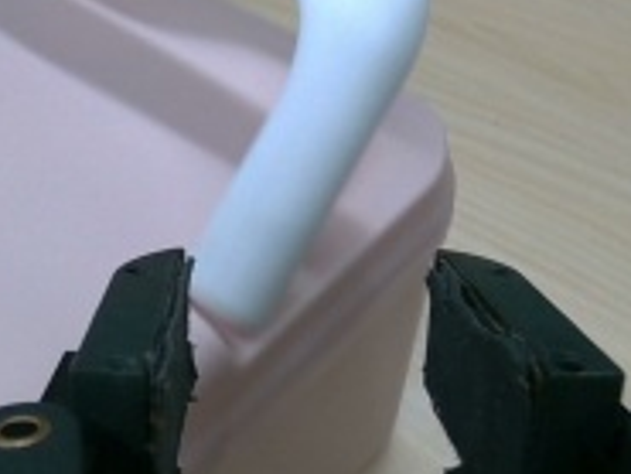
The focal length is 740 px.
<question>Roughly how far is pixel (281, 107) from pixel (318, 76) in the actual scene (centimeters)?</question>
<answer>As the crow flies, pixel (281, 107) to pixel (318, 76) is 0.9 cm.</answer>
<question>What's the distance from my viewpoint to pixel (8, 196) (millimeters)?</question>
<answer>The camera is separated from pixel (8, 196) by 158 mm.</answer>
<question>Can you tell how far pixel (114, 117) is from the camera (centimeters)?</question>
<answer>Pixel (114, 117) appears at a camera distance of 17.4 cm.</answer>
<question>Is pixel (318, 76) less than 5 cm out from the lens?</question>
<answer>no</answer>
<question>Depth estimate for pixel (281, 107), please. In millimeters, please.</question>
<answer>The camera is separated from pixel (281, 107) by 134 mm.</answer>
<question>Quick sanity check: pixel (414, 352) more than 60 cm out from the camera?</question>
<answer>no</answer>
